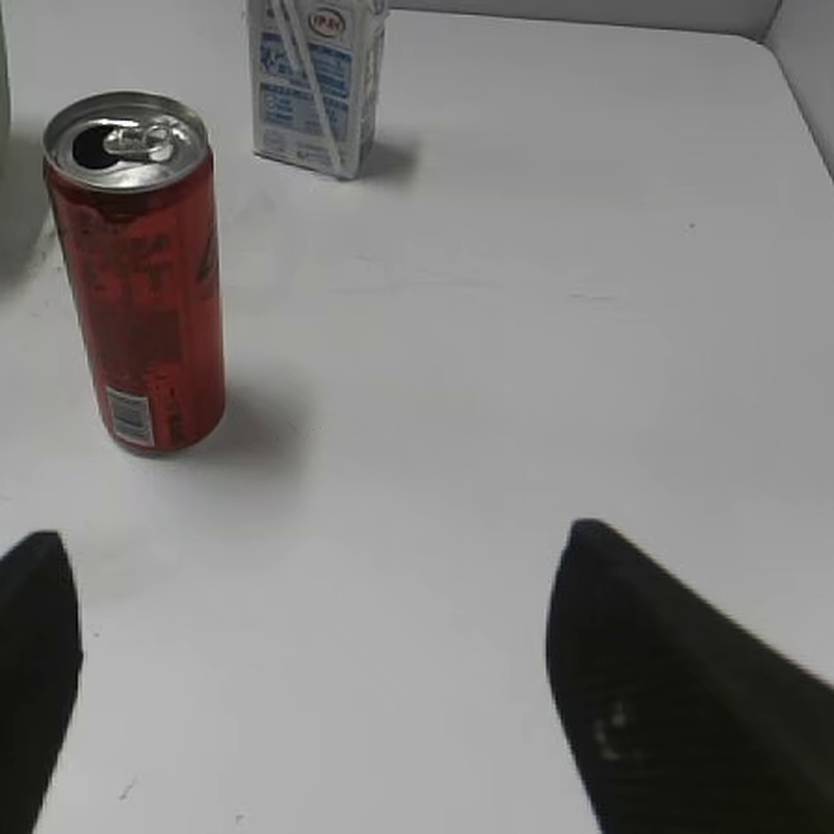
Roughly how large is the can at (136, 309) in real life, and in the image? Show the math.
Real span ≈ 14.1 cm
Opposite edges: (124, 92), (145, 450)
Span in pixels = √((145 - 124)² + (450 - 92)²) = 359 px
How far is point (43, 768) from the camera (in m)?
0.107
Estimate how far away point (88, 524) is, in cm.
36.2
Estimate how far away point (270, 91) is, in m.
0.485
